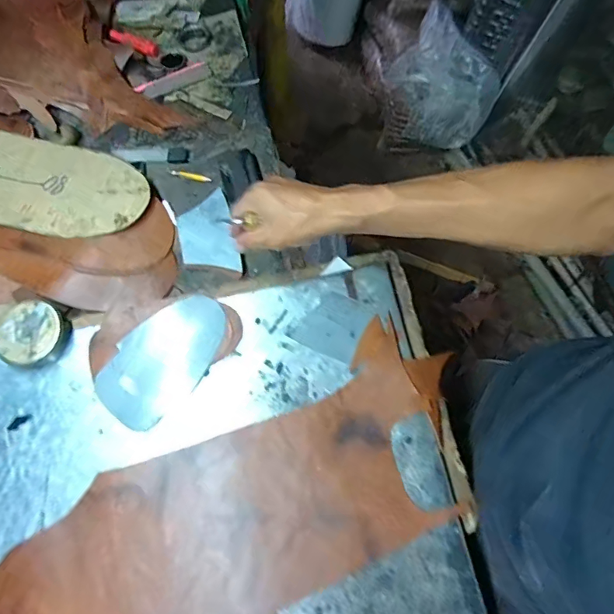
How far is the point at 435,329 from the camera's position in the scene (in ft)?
4.712

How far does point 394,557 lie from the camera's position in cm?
43.6

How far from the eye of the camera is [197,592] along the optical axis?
1.417 feet

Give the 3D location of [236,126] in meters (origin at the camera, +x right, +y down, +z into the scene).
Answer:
(-0.109, -0.281, 0.695)

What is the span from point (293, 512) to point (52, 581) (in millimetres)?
242

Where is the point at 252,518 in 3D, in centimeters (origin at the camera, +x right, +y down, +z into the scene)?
(-5.6, 21.6, 45.5)

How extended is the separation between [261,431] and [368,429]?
0.115m

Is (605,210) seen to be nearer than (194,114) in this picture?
Yes

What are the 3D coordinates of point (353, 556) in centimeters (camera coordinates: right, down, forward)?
(4.5, 24.4, 43.7)

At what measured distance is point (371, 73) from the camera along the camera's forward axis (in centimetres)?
185.4

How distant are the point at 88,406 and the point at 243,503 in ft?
0.672

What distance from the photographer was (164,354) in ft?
1.689

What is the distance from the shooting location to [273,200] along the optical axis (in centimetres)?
44.2

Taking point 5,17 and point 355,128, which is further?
point 355,128

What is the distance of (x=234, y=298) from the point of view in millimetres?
538

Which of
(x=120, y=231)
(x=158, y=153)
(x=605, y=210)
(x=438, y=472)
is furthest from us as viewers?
(x=158, y=153)

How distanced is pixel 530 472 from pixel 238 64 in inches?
28.64

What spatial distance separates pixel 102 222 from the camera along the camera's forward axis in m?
0.588

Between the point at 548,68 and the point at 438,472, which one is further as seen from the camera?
the point at 548,68

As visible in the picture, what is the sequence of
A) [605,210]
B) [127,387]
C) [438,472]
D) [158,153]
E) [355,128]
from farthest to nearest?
[355,128], [158,153], [127,387], [438,472], [605,210]

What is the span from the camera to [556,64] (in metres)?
1.442

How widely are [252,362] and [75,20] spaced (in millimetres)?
648

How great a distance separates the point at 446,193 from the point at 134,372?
0.382 meters
